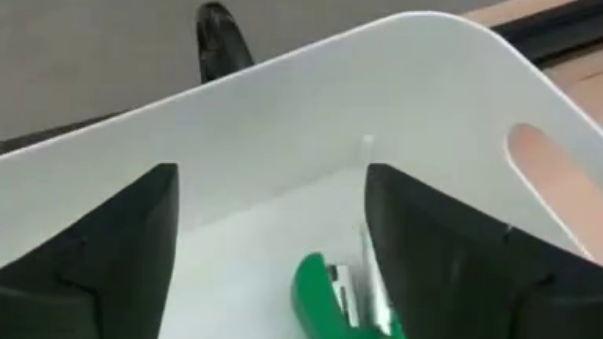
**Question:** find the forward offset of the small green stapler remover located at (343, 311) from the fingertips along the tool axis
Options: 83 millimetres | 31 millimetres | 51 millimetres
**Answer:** 31 millimetres

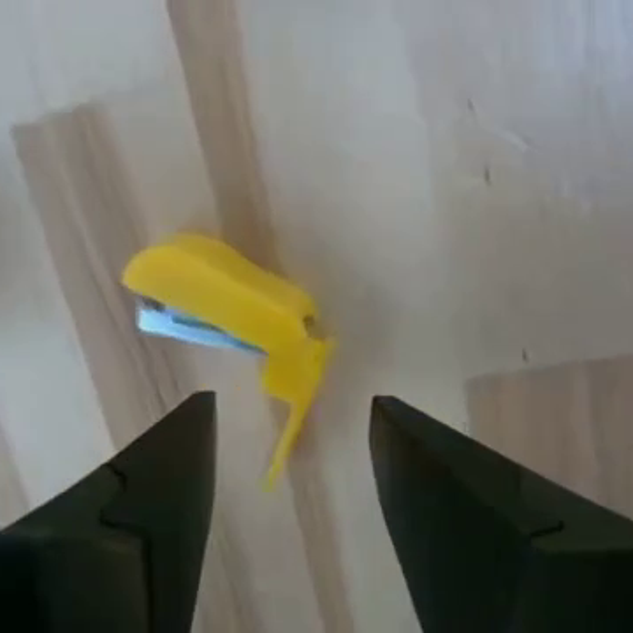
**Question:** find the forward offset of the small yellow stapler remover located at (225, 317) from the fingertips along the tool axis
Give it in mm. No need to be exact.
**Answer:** 11 millimetres

